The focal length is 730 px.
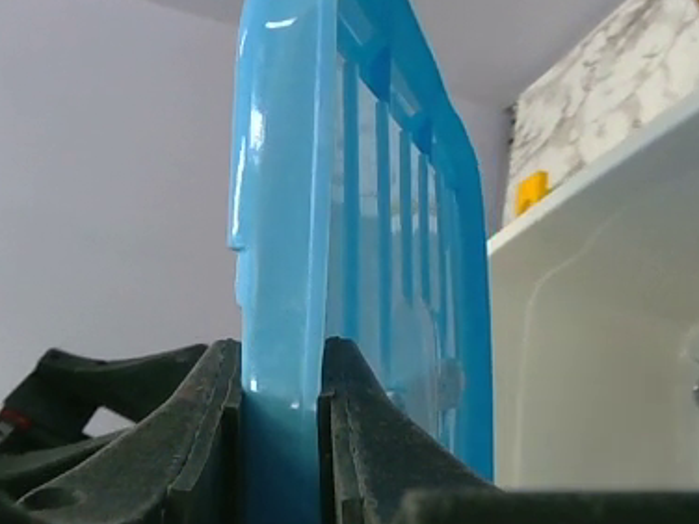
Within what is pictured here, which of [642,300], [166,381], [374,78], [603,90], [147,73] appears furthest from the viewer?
[147,73]

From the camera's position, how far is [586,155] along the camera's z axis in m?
0.79

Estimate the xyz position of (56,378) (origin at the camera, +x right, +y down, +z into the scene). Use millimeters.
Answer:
(-190, 75, 464)

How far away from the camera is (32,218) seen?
2.714 ft

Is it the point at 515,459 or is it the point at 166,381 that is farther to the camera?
the point at 515,459

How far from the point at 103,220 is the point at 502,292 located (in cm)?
51.4

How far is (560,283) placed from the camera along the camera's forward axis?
537mm

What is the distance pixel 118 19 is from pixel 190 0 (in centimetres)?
9.5

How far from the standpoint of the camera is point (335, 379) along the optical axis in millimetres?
115

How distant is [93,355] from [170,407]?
0.76 m

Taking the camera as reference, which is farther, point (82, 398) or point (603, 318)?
point (603, 318)

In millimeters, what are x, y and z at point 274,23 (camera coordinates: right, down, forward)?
(-13, -42, 127)

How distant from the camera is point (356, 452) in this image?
0.09m

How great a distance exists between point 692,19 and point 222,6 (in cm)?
54.6

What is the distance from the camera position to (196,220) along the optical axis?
2.907 feet

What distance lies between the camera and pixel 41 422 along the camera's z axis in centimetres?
44.1

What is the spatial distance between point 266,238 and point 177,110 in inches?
33.16

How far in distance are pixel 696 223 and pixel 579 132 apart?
1.277 feet

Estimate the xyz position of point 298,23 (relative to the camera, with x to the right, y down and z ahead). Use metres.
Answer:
(-0.009, -0.041, 0.126)

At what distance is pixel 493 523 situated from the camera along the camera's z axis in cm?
3.3

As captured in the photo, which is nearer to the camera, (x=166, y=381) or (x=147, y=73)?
(x=166, y=381)

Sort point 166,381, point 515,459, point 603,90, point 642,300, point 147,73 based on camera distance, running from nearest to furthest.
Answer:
point 166,381 < point 515,459 < point 642,300 < point 603,90 < point 147,73

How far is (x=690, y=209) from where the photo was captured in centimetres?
43.3
